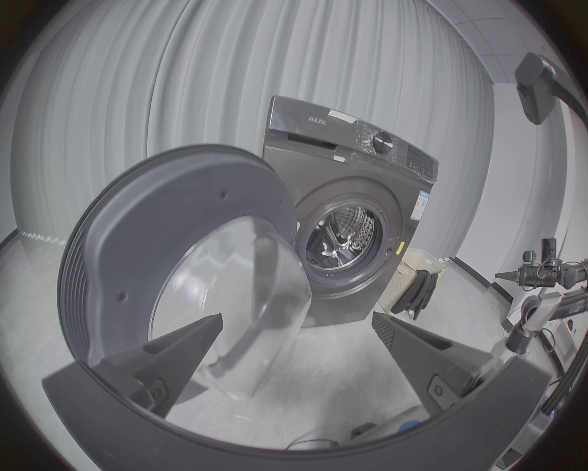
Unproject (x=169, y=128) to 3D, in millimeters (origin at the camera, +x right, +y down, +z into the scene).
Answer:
(-669, -570, 618)

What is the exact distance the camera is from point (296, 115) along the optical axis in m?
0.31

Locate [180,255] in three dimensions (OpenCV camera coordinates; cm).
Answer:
(-10.6, 2.0, 13.0)

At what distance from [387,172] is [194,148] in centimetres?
47.5

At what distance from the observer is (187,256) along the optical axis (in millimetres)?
137

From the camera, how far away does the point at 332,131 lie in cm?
33.3

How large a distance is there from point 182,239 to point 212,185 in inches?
2.28

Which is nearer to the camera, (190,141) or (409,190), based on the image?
(409,190)

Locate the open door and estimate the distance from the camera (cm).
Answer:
[184,258], 13.5 cm

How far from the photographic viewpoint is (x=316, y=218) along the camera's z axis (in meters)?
0.45

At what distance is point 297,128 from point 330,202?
0.696ft

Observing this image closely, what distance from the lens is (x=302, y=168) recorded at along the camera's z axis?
0.37 metres

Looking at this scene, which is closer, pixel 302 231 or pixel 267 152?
pixel 267 152

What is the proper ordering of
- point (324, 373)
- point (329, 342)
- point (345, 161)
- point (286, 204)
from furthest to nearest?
point (329, 342)
point (324, 373)
point (345, 161)
point (286, 204)

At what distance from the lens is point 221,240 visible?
17.2cm

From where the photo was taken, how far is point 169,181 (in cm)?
10.0

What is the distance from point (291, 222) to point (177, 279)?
25.7 centimetres

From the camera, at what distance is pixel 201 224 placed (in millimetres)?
142
